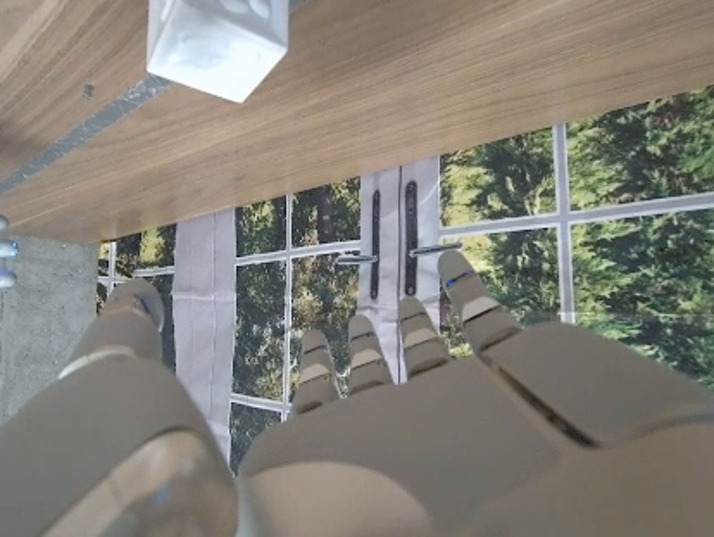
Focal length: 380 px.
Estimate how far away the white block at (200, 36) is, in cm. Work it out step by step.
Real size ≈ 6.2 cm
Opposite edges: (149, 36), (287, 36)
Size in pixels = 287 - 149 = 138 px
Depth = focal length * real size / size in pixels = 380 * 6.2 / 138 = 17.1 cm
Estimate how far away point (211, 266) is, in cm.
64.9
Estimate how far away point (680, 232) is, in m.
0.31
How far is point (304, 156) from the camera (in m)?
0.43
